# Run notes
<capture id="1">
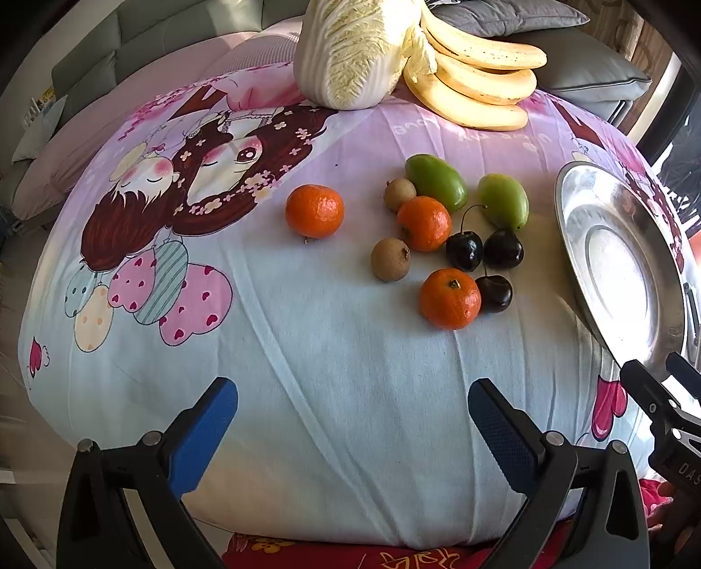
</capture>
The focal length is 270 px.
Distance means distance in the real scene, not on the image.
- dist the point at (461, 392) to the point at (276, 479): 12 cm
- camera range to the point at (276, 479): 13 cm
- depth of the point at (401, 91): 26 cm
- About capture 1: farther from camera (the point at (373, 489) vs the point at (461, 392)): the point at (461, 392)
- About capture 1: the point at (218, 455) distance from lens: 13 cm
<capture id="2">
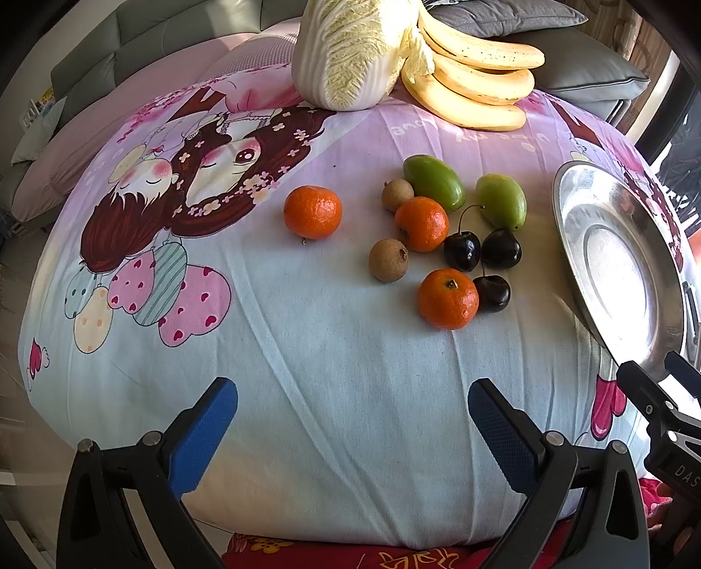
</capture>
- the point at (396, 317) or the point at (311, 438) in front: the point at (311, 438)
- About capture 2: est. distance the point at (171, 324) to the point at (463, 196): 23 cm
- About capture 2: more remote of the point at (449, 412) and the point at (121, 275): the point at (121, 275)
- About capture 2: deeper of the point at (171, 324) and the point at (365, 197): the point at (365, 197)
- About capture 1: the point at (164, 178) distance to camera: 23 cm
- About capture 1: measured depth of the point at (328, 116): 25 cm
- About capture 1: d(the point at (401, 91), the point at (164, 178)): 28 cm
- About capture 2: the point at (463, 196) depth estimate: 18 cm
